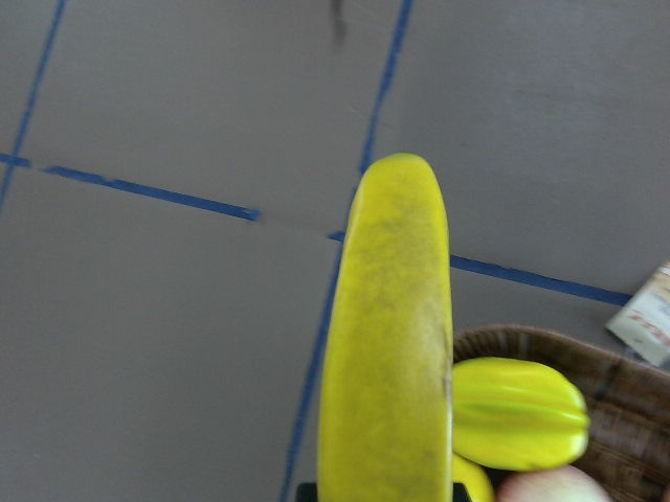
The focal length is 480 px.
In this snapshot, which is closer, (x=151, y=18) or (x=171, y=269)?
(x=171, y=269)

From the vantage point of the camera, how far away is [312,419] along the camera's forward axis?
0.425 metres

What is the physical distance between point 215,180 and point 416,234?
383mm

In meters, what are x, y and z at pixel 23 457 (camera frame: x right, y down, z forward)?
(-0.326, 0.217, 0.502)

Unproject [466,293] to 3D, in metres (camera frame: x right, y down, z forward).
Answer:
(0.108, 0.037, 0.403)

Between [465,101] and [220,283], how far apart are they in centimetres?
28.2

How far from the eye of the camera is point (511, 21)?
1.398 ft

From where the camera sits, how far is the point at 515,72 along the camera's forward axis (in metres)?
0.418

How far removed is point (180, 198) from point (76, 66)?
0.224 metres

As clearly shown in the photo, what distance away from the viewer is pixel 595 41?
0.404 metres

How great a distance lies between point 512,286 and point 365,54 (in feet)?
0.829

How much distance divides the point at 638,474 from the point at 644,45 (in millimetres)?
330

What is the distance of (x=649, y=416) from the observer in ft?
1.095

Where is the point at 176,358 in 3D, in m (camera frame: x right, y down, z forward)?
(-0.155, 0.106, 0.470)

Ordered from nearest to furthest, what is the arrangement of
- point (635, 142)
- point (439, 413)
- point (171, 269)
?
point (439, 413) < point (635, 142) < point (171, 269)

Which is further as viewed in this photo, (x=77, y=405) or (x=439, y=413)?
(x=77, y=405)

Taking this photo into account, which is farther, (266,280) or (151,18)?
(151,18)

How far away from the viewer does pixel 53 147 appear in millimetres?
552

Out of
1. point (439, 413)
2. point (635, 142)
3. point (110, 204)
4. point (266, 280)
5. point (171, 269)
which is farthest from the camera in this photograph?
point (110, 204)

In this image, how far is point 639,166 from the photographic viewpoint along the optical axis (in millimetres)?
380

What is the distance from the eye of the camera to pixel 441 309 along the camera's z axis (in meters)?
0.128

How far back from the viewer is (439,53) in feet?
1.444

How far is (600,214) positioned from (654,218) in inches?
1.50
